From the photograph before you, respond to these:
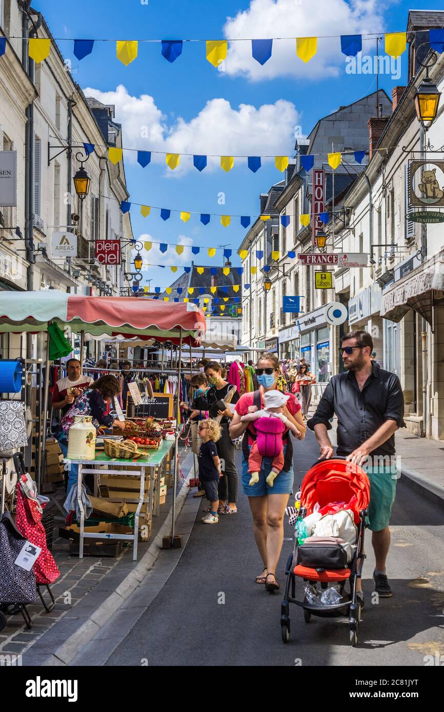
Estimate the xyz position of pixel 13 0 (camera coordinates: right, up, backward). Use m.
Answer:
(-4.83, 8.22, -16.06)

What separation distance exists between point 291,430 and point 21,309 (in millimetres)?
2968

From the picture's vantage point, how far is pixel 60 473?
1030cm

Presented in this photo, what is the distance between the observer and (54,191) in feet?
71.6

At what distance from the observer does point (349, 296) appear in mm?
30953

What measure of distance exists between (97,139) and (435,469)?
890 inches

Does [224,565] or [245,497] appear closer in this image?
[224,565]

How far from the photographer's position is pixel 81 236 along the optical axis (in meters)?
22.6

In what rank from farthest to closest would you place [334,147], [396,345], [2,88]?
[334,147] > [396,345] > [2,88]

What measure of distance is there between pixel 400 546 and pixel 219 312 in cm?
6506

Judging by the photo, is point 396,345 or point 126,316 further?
point 396,345

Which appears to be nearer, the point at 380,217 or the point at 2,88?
the point at 2,88

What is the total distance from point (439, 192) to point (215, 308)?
60.2m

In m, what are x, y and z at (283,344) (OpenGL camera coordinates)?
(4.17, 0.78, -46.91)

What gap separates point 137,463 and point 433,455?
27.3 ft

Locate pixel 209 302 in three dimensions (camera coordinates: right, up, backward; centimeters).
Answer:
(-102, 434, -5622)

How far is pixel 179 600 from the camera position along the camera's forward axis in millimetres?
5414

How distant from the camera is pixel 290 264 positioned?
41.7 m

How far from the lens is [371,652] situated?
13.8ft

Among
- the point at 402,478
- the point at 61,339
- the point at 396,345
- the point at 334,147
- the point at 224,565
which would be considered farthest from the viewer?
the point at 334,147

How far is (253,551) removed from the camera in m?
6.89

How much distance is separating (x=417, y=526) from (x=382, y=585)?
291cm

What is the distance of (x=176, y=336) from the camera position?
9.87m
